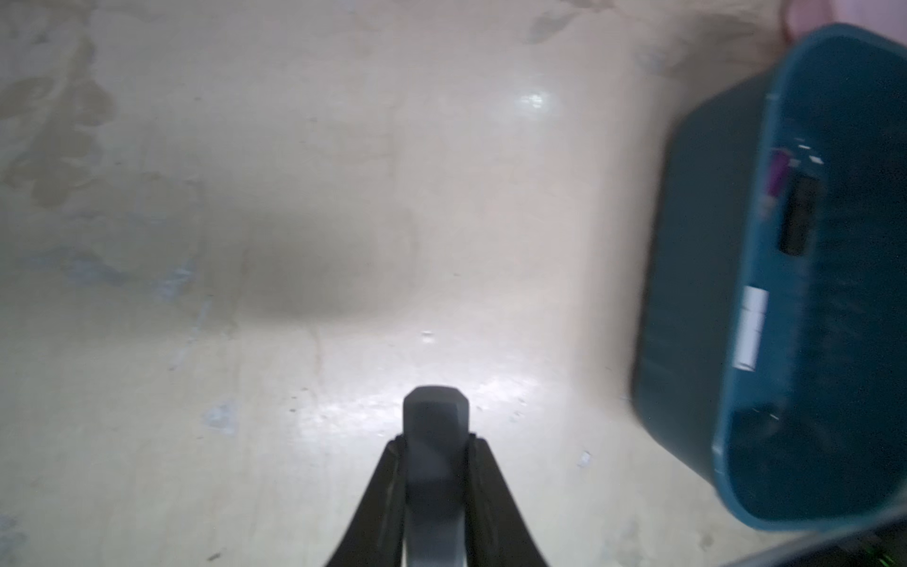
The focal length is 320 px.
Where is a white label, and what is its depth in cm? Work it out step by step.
Location: (757, 296)
Edge pixels: (742, 369), (757, 288)
Size in the image = sqrt((757 - 742)^2 + (369 - 288)^2) = 82 px
True size ≈ 5.8 cm
Depth = focal length * true size / size in the image = 320 * 5.8 / 82 = 22.6 cm
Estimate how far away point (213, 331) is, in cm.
16.0
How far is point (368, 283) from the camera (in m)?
0.176
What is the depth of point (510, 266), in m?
0.194
